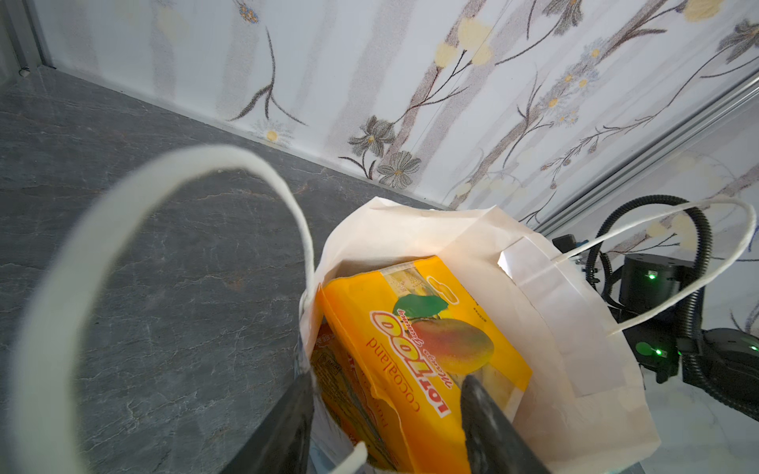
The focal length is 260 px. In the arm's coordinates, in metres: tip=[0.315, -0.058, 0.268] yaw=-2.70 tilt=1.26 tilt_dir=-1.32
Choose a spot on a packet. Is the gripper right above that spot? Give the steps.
Packet: pixel (407, 333)
Where the gripper would land: (248, 457)
Error right in the picture ~ 0.049 m
Error up in the picture ~ 0.050 m
Picture right, in the arm's axes = (cos(yaw), sin(yaw)) = (cos(-2.70), sin(-2.70)) = (-0.904, -0.427)
Picture up, in the arm's axes = (-sin(yaw), cos(yaw)) = (0.427, -0.904)
Move = error right * picture right + error up * picture up = 0.049 * (-0.904, -0.427) + 0.050 * (0.427, -0.904) = (-0.023, -0.066) m
Target = tip + move = (0.315, -0.058) + (-0.023, -0.066) = (0.292, -0.124) m
Distance to move = sqrt((-0.023)**2 + (-0.066)**2) = 0.070 m
Lined up (within 0.02 m)? 0.070 >= 0.02, so no
